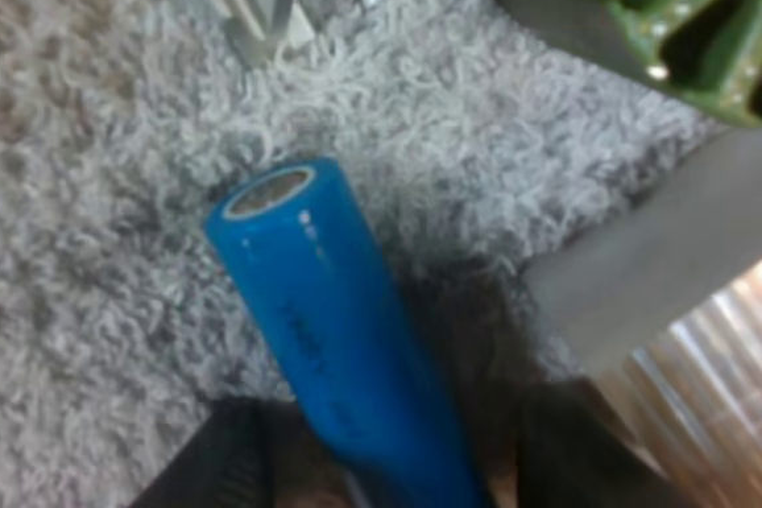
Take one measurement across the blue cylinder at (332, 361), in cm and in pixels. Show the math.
Physical size: about 1.5 cm
Endpoints: (289, 383), (411, 322)
Size in pixels = sqrt((411 - 289)^2 + (383 - 322)^2) = 136 px
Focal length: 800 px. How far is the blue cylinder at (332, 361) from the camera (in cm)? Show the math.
Depth = focal length * physical size / size in pixels = 800 * 1.5 / 136 = 8.8 cm
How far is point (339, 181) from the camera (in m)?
0.085
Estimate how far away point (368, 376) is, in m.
0.086
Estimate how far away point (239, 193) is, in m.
0.090
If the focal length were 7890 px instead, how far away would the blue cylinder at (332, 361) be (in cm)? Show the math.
Depth = focal length * physical size / size in pixels = 7890 * 1.5 / 136 = 87.0 cm
